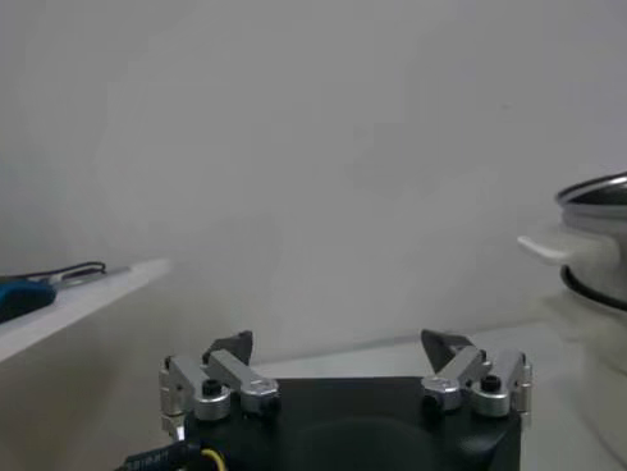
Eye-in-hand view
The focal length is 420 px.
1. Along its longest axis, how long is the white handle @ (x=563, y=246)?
approx. 71 millimeters
